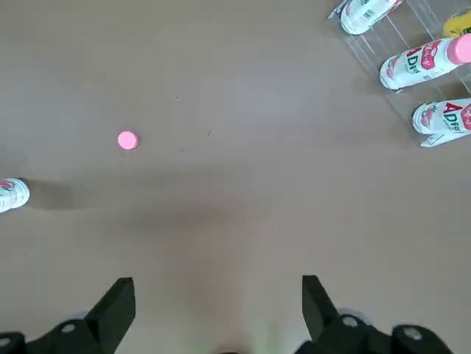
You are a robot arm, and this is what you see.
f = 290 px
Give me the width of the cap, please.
approx. 1.7 inches
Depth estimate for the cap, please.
approx. 24.0 inches
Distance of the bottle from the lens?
approx. 22.9 inches
